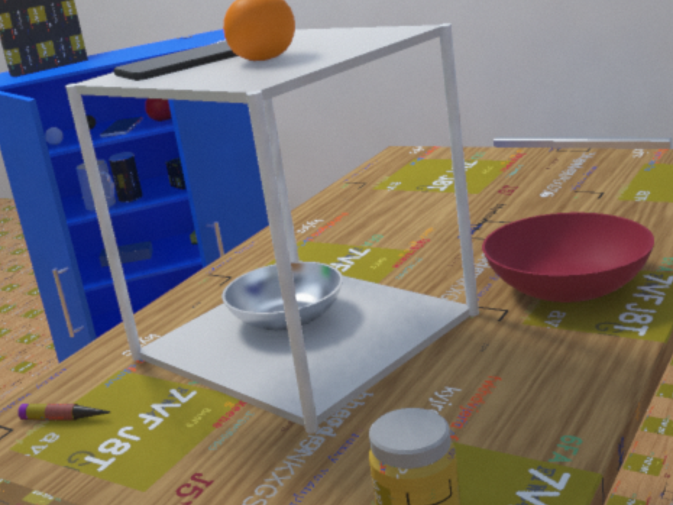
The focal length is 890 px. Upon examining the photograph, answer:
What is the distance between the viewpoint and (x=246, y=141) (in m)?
2.227

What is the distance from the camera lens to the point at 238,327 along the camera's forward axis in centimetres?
104.2

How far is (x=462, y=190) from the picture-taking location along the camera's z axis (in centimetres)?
95.8

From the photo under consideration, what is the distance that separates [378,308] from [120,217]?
1.635 meters

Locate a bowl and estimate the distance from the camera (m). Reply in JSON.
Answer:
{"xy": [268, 295], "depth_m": 1.087}

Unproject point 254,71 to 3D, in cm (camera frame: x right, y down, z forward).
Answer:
(-7.6, -16.6, 81.5)

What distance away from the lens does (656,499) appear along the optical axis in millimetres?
1861

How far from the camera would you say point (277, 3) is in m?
0.831

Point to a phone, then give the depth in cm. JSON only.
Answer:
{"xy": [175, 61], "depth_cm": 89.2}

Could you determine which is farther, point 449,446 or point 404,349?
point 404,349

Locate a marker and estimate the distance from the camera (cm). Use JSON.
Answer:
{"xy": [57, 411], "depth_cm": 90.7}

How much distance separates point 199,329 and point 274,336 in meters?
0.102

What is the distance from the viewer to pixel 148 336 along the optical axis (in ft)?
3.526

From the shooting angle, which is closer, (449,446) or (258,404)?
(449,446)

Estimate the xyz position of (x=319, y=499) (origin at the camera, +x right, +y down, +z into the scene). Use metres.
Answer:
(-0.015, 0.204, 0.745)

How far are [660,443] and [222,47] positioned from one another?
150.8 cm

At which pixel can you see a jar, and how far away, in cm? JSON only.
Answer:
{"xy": [416, 489], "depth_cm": 62.2}

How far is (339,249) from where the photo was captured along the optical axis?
1251mm

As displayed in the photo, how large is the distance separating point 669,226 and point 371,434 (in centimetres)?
68.3

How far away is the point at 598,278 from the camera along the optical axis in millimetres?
950
